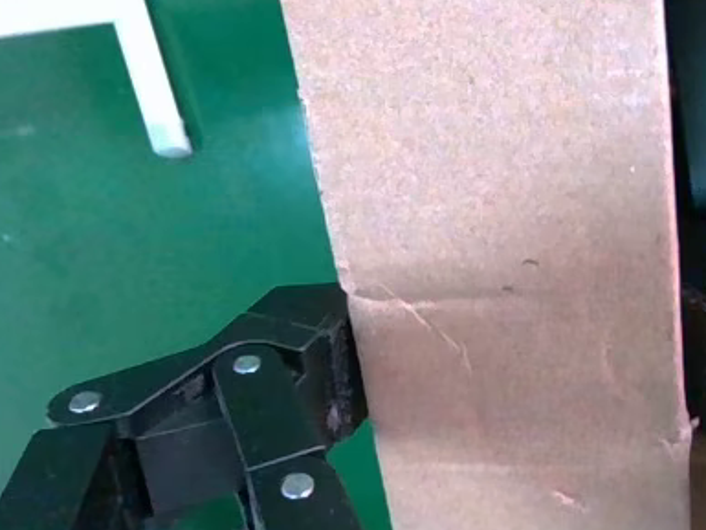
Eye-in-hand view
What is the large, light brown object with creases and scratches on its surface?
It looks like a cardboard box.
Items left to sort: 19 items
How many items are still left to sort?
19 items
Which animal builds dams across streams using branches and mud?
The beaver
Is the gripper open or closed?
It's hard to say for sure, because only one finger can be seen clearly, up against the side of something.
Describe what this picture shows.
A black jointed gripper finger is up against a large piece of brown cardboard, probably a box, over a green surface with part of a white object at the top left.
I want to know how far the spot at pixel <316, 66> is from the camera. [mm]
125 millimetres.
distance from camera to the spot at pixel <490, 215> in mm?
124 millimetres.
